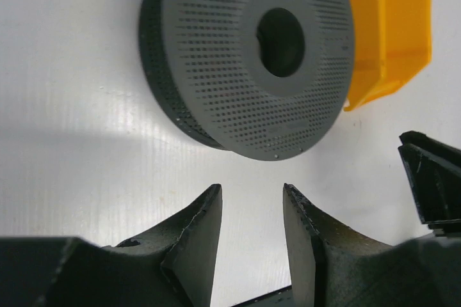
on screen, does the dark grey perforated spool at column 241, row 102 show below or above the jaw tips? above
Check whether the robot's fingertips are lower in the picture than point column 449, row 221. no
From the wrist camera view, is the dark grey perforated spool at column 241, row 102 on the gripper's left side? yes
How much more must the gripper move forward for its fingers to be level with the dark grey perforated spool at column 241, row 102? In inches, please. 3.6 inches
